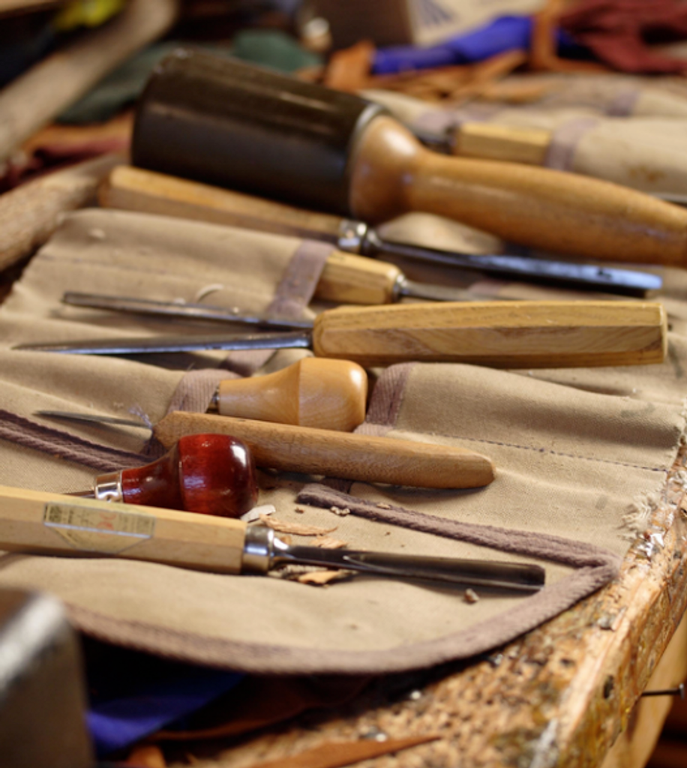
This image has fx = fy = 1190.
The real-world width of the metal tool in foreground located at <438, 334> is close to 2.0 cm.
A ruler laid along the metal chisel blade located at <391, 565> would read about 9.2 cm.
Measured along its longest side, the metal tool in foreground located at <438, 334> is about 23.9 cm.
